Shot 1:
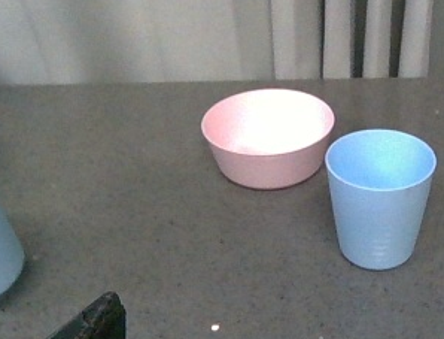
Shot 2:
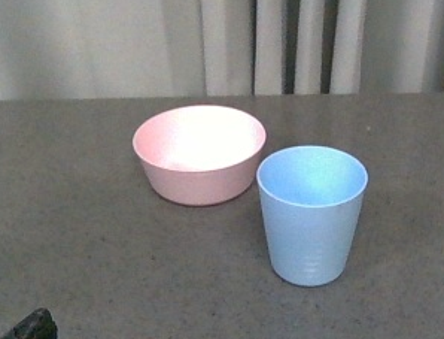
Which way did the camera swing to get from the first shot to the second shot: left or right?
right
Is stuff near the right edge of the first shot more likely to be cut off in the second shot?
no
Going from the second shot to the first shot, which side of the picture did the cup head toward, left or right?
right
